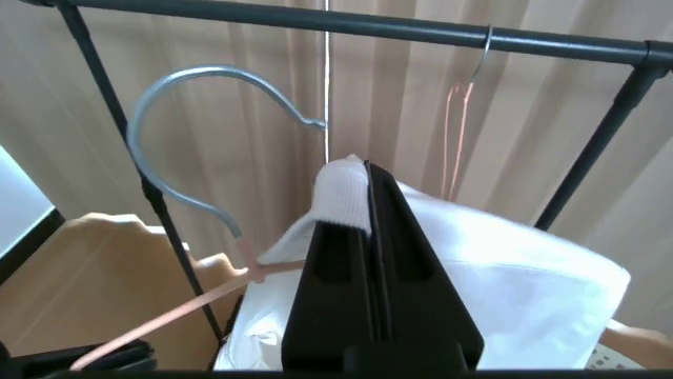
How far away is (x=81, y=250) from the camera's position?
1595 mm

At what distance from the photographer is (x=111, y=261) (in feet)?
5.086

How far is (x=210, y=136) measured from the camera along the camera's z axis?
105.4 centimetres

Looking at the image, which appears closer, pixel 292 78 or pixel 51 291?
pixel 292 78

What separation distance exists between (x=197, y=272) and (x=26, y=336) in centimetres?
63.8

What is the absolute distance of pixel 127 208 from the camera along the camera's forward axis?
1518 millimetres

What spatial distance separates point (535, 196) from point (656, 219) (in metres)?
0.311

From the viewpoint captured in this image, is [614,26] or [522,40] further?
[614,26]

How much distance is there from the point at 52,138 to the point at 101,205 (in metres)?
0.380

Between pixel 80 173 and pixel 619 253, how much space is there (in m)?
1.959

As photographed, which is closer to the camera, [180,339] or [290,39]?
[290,39]

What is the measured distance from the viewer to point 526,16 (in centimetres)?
66.1

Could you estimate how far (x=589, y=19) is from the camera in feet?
2.132

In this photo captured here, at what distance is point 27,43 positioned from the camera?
98.7 centimetres

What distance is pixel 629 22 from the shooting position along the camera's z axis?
0.627 m

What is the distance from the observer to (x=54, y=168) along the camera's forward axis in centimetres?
142.1

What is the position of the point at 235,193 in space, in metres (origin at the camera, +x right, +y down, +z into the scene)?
(-0.348, 0.011, 1.214)

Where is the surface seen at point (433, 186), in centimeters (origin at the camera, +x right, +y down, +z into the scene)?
(30.2, -0.9, 103.5)

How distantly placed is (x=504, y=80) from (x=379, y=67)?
0.283 m

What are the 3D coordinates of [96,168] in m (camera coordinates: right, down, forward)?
(-0.937, -0.083, 1.347)

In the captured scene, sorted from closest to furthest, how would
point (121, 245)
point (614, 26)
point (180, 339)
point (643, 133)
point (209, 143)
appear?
point (614, 26)
point (643, 133)
point (209, 143)
point (180, 339)
point (121, 245)

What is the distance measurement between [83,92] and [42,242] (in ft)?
3.213

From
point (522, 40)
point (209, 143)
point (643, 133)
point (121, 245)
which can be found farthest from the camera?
point (121, 245)
